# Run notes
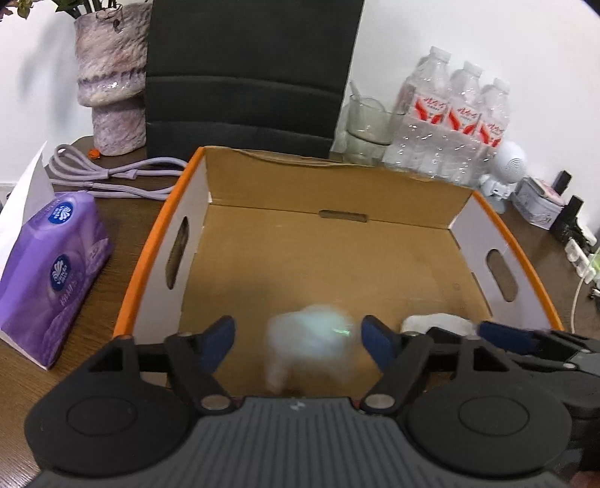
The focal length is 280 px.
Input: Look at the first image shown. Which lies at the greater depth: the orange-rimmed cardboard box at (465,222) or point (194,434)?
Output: The orange-rimmed cardboard box at (465,222).
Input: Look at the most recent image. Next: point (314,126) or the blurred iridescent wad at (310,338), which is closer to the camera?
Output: The blurred iridescent wad at (310,338).
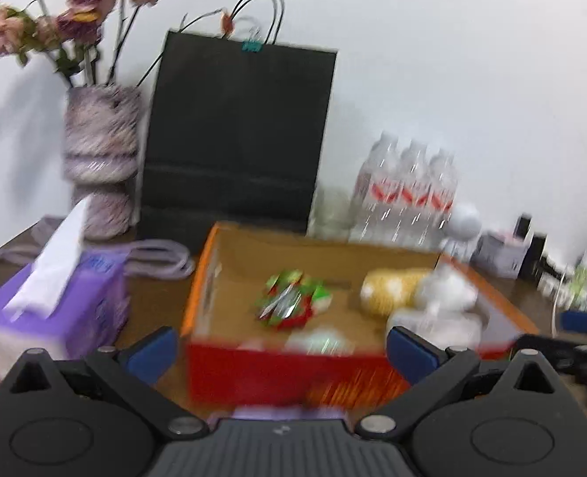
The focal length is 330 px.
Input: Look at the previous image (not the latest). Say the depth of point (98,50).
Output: Around 8.8 inches.
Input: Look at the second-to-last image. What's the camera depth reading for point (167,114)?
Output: Around 12.0 inches.
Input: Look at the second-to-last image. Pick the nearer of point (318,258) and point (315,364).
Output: Point (315,364).
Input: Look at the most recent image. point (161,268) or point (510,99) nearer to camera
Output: Point (161,268).
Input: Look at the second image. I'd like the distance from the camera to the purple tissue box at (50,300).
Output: Around 6.8 inches.
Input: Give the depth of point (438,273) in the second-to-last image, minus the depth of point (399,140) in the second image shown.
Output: -11.9 inches.
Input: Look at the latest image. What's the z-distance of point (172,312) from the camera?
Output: Around 13.0 inches.
